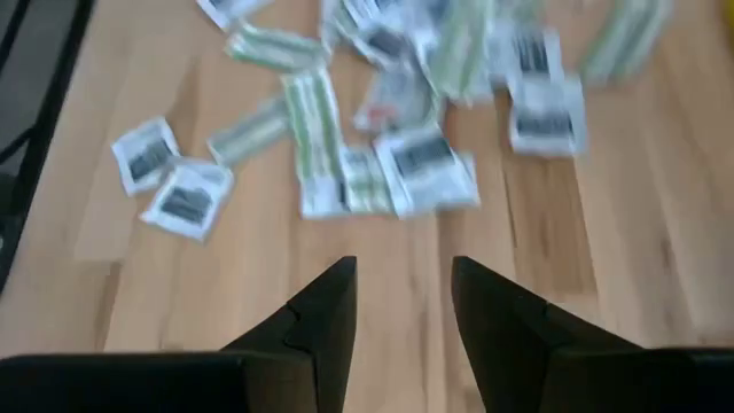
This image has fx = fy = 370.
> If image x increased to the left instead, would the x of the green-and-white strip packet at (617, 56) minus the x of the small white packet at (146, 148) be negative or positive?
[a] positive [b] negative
[b]
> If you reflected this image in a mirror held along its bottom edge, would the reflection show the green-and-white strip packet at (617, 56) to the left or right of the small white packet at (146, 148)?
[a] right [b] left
[a]
